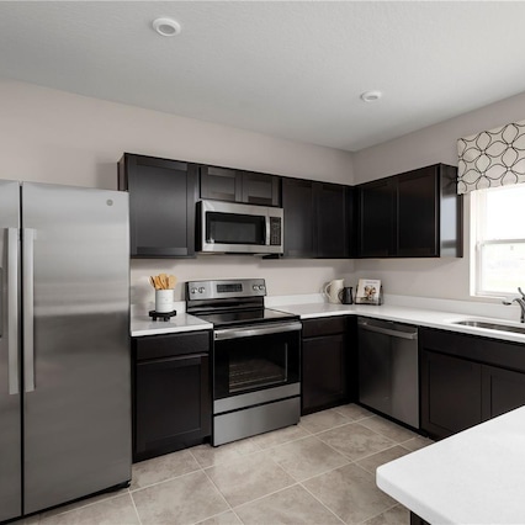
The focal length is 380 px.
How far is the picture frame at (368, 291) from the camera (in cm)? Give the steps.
Edge pixels: (355, 294), (381, 294)
True size ≈ 26.9 cm
Size in the image = 381 - 355 = 26 px
Depth = focal length * true size / size in the image = 380 * 26.9 / 26 = 393.2 cm
